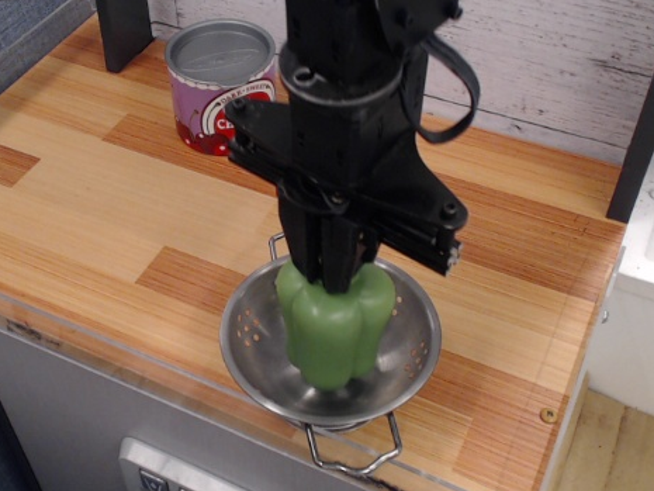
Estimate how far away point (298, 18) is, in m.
0.258
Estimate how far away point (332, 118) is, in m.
0.278
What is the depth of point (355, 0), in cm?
23.7
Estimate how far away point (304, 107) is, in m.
0.283
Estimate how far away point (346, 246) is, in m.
0.317
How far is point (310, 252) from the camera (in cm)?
34.6
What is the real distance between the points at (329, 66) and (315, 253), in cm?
10.8
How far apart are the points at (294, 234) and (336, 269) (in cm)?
2.1
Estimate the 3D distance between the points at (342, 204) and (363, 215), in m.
0.012
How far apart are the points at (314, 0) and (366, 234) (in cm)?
9.6
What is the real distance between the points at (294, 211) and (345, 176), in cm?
3.6
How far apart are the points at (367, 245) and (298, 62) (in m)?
0.080
